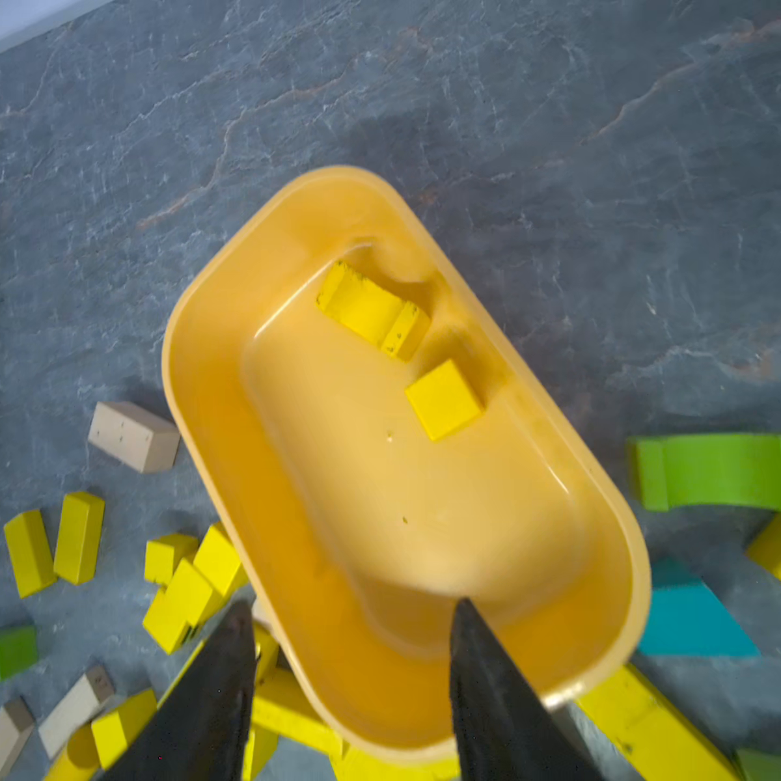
The off-center distance of the orange tub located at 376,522 from the gripper centerline is 1.6 centimetres to the right.
Measured along the approach axis, the fingertips are short of the green block located at 745,470 by 9.2 centimetres.
Horizontally, the green block located at 745,470 is offset from the gripper to the right.
